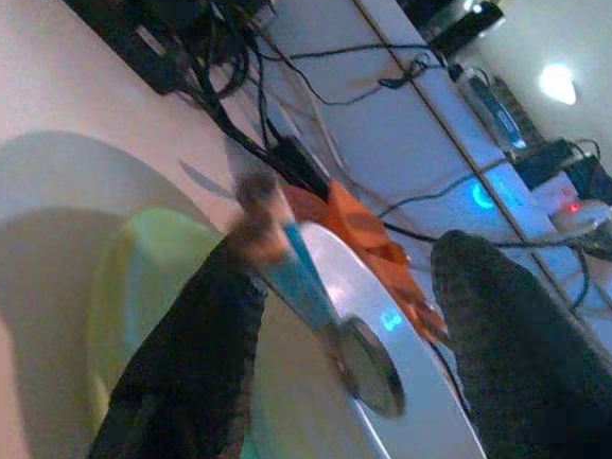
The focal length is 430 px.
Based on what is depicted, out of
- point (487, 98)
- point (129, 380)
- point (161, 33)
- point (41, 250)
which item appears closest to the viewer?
point (129, 380)

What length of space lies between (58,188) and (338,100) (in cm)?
42.5

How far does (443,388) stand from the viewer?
0.820 ft

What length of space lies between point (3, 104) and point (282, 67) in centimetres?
41.5

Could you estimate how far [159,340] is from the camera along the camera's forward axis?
0.219ft

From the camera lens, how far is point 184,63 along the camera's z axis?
0.35 m

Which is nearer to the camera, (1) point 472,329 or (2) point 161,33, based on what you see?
(1) point 472,329

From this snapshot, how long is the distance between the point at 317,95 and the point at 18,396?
1.632 ft

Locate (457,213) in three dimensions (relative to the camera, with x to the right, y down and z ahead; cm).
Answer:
(19.4, -2.0, 54.6)

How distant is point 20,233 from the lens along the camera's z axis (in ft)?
0.51

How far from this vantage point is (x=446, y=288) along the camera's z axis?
0.304ft

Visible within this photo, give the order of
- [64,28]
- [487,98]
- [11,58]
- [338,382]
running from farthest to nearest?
[487,98] → [64,28] → [11,58] → [338,382]

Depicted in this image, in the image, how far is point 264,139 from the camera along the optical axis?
1.718 feet

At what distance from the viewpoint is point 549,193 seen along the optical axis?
57.1 cm

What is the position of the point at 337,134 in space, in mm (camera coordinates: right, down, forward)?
(41, -125, 560)

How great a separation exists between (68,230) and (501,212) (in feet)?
1.63

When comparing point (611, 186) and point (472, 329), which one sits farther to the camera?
point (611, 186)

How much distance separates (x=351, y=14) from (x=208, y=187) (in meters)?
0.35

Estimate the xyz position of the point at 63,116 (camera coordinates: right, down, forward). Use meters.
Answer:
(-0.123, -0.057, 0.217)

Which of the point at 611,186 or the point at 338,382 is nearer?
the point at 338,382

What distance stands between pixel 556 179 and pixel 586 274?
0.437 ft

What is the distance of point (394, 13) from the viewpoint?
20.27 inches

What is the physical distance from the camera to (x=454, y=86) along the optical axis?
51.4cm
